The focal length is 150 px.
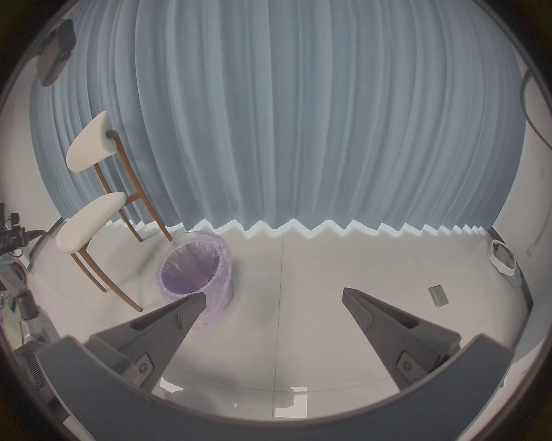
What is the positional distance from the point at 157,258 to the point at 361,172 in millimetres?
1176

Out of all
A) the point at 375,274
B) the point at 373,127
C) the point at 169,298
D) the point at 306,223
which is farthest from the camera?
the point at 306,223

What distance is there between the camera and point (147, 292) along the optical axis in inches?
21.70

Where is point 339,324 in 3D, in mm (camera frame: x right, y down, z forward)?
(243, 390, 467)

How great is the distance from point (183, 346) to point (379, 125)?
1148 millimetres

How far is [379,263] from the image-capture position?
646mm

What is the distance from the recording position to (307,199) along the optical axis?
72.6 cm

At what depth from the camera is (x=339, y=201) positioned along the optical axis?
0.744 metres

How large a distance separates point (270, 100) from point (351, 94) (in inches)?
12.24

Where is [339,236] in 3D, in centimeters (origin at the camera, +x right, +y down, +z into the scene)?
(36.6, 8.5, 80.8)

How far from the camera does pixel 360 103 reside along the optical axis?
43.8cm

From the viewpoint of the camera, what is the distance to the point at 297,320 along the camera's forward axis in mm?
497

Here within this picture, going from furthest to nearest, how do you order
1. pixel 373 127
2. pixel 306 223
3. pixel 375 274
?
pixel 306 223, pixel 375 274, pixel 373 127

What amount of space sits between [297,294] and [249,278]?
8.94 inches

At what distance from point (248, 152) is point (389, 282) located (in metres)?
0.891

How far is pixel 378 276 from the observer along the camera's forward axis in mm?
594

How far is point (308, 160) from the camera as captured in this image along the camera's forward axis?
2.011ft

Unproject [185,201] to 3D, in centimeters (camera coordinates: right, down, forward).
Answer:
(-53.1, -11.6, 78.8)

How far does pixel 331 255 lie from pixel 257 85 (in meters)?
0.818

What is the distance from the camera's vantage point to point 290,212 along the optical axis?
845 mm

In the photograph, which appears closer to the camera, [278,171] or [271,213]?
[278,171]

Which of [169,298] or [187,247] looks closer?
[169,298]

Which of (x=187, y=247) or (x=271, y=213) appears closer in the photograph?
(x=187, y=247)
